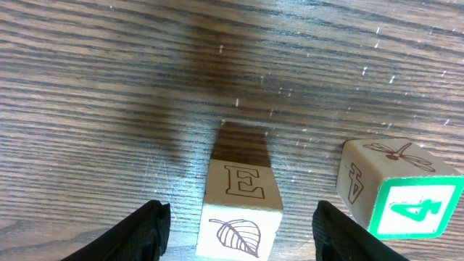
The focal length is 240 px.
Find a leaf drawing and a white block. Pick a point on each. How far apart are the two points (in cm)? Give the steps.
Leaf drawing: pixel (239, 233), depth ≈ 8.7 cm
White block: pixel (242, 211), depth ≈ 8.4 cm
Gap across the image ≈ 0.9 cm
Depth gap = 8.7 − 8.4 = 0.3 cm
Total distance = √(gap across the image² + depth gap²) = √(0.9² + 0.3²) = 0.9 cm
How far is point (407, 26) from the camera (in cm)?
8.9
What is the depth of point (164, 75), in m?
0.096
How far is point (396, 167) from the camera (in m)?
0.087
